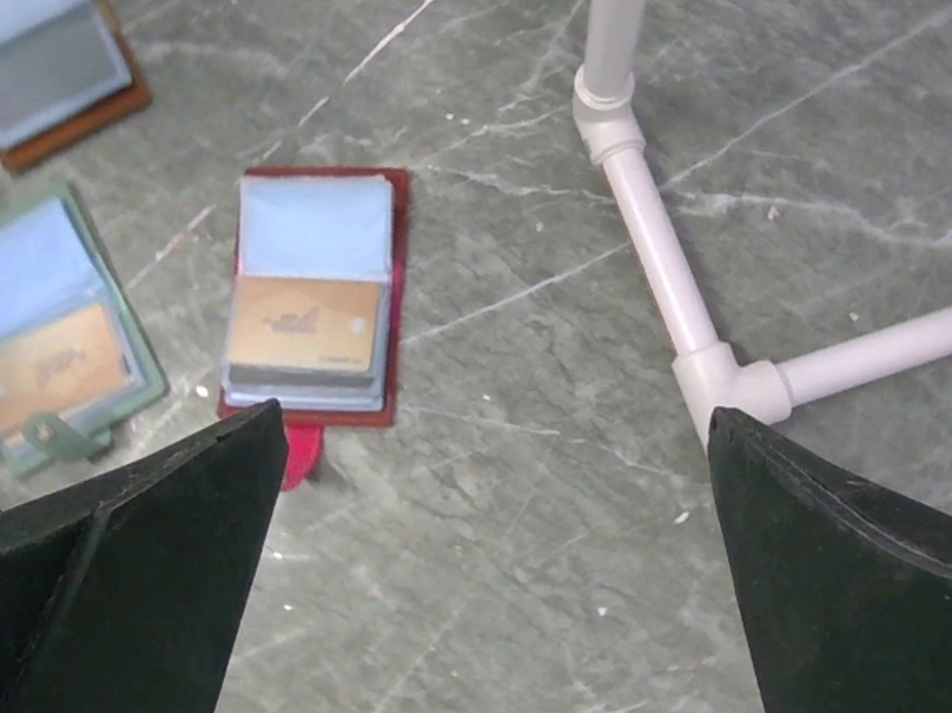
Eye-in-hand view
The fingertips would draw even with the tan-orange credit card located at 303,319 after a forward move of 19.6 centimeters.
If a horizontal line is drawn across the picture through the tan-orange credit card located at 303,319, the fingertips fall below it.
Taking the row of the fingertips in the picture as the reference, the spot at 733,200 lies above it.
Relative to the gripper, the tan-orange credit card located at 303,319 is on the left.
